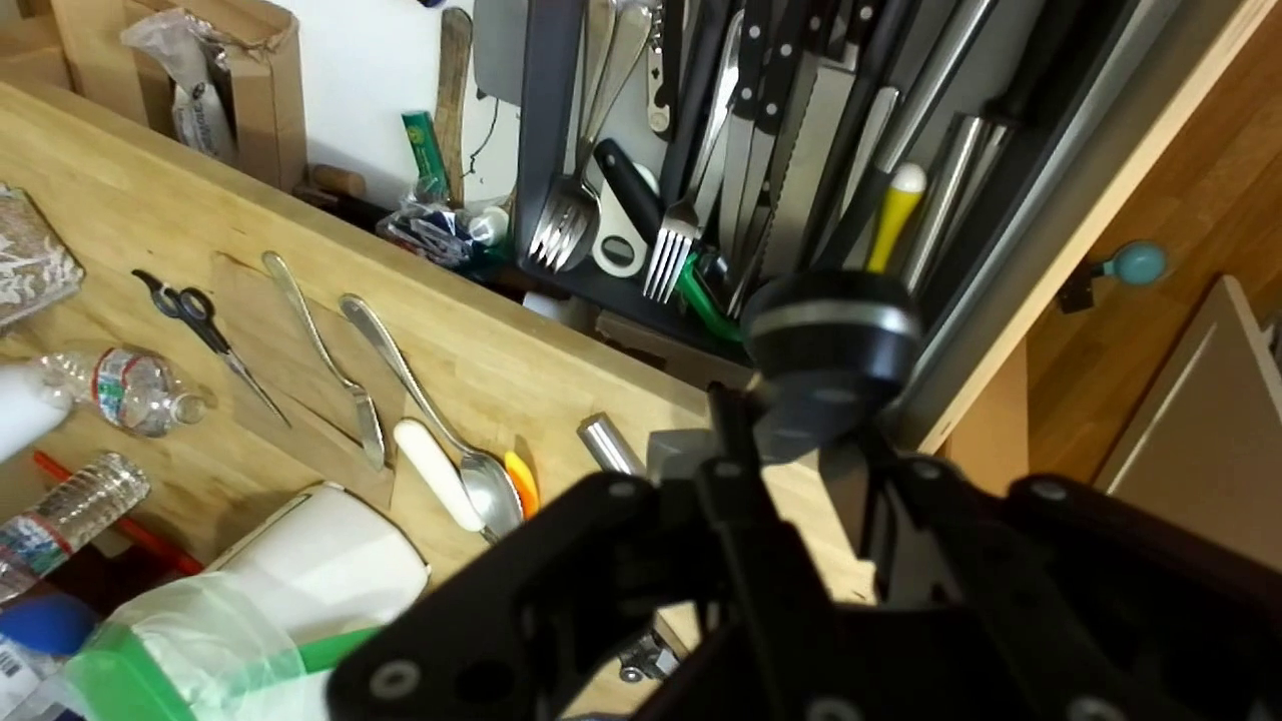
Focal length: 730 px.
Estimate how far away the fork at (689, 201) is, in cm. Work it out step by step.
True size ≈ 18.2 cm
Endpoints: (657, 300), (737, 58)
Size in pixels = √((737 - 657)² + (300 - 58)²) = 255 px
Distance = focal length · true size / size in pixels = 730 · 18.2 / 255 = 52.1 cm
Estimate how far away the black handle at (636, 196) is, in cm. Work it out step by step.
True size ≈ 8.2 cm
Endpoints: (602, 140), (658, 232)
Size in pixels = √((658 - 602)² + (232 - 140)²) = 108 px
Distance = focal length · true size / size in pixels = 730 · 8.2 / 108 = 55.4 cm
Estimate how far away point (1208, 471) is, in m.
0.995
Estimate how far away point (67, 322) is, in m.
0.692
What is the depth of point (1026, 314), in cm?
44.2
